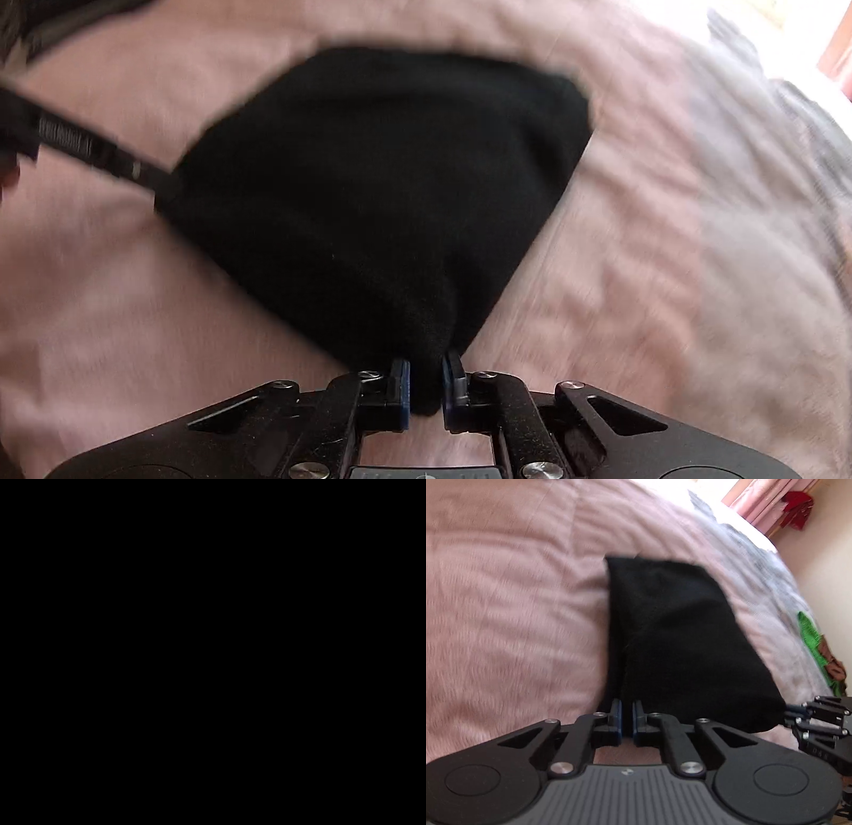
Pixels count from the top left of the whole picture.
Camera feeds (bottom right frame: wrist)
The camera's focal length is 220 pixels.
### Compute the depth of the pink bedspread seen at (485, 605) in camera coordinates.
167 mm

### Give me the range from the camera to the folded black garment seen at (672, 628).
230 mm

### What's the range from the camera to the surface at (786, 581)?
892 mm

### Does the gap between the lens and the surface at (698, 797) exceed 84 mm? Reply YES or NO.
NO

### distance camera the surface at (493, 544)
220 mm

